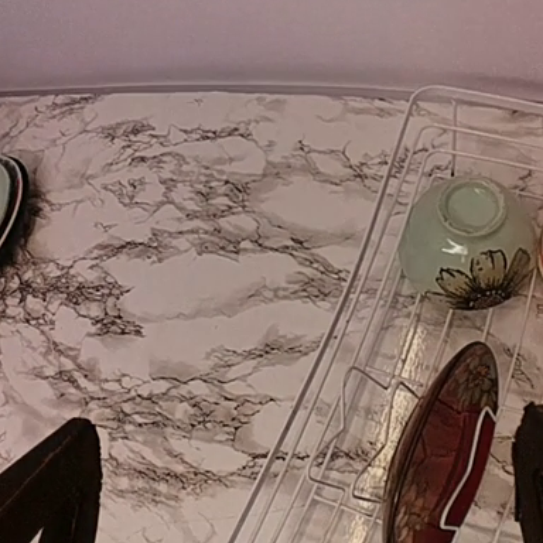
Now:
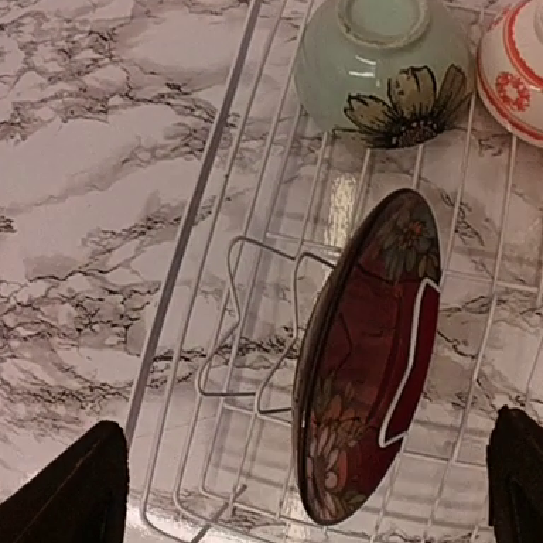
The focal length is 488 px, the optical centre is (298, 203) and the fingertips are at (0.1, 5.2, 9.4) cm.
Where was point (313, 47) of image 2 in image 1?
[416, 227]
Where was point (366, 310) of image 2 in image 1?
[436, 435]
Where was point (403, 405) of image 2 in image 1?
[459, 503]
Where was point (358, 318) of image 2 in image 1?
[430, 441]
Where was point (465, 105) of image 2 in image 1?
[528, 278]
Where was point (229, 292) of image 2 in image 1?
[338, 408]
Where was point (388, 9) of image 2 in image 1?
[476, 204]
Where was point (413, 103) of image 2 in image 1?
[488, 277]
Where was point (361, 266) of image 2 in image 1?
[440, 397]
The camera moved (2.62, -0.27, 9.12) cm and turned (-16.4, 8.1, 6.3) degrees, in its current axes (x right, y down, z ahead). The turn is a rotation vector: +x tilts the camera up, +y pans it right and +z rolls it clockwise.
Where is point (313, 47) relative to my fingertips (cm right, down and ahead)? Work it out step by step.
Match in image 1: (416, 227)
Lens distortion: too large to triangulate
Estimated depth ~ 27.7 cm
Right of the camera ~ 0.8 cm
Down from the camera ~ -9.1 cm
Offset = (right, down, depth) - fingertips = (0.8, -9.1, 27.7) - (0.1, 5.2, 9.4) = (0.7, -14.3, 18.3) cm
Between the fingers? no
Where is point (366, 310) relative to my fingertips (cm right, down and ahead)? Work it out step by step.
Match in image 1: (436, 435)
Lens distortion: too large to triangulate
Estimated depth ~ 18.7 cm
Right of the camera = (x - centre x) * depth / focal length = (366 - 298) * 18.7 / 488 = 2.6 cm
Down from the camera = (y - centre y) * depth / focal length = (310 - 203) * 18.7 / 488 = 4.1 cm
Offset = (right, down, depth) - fingertips = (2.6, 4.1, 18.7) - (0.1, 5.2, 9.4) = (2.5, -1.1, 9.3) cm
Between the fingers? no
